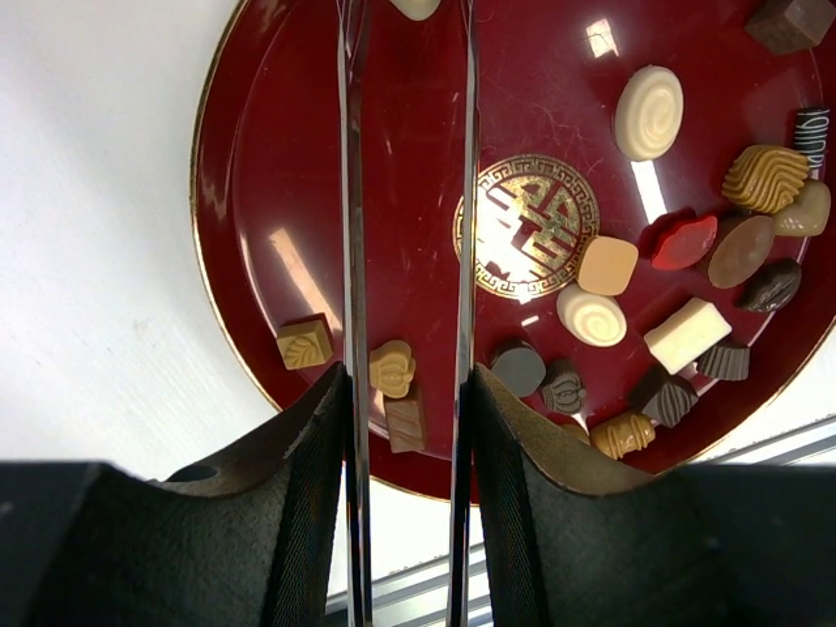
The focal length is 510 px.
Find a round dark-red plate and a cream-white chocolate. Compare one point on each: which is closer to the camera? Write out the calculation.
Round dark-red plate: at (558, 62), depth ≈ 21.9 cm
Cream-white chocolate: at (698, 325), depth ≈ 24.8 cm
Compare the depths: 21.9 < 24.8
Closer to the camera: round dark-red plate
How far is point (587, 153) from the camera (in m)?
0.232
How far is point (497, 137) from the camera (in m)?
0.231
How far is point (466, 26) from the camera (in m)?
0.212
